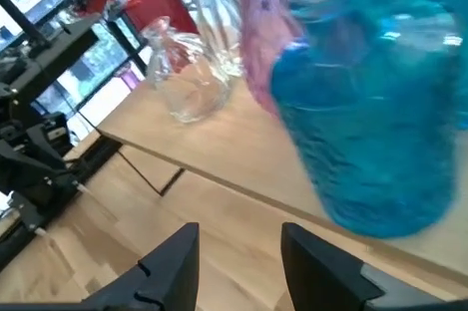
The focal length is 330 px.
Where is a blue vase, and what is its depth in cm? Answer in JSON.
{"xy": [363, 80], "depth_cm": 10.2}
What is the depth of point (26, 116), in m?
0.900
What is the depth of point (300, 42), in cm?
11.8
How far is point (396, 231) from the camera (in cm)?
14.2
